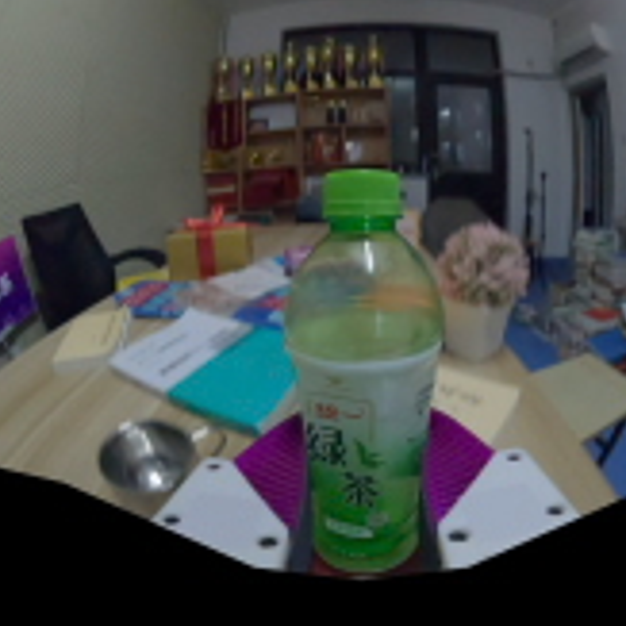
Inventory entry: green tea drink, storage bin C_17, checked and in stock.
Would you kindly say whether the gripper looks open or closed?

It appears closed around something.

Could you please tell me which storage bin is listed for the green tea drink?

C_17

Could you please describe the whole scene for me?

A green-capped drink bottle stands in front of the camera at the gripper, with a wooden table behind it holding books, papers, a metal cup, a gift box and a pot of pink flowers. In the background there are office-style chairs, a shelf topped with gold trophies and a dark-framed door. Piles of items lie on the blue floor to the right.

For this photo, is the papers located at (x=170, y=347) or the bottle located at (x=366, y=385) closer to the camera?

the bottle

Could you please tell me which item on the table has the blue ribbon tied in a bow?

The gold gift box, but its ribbon is red.

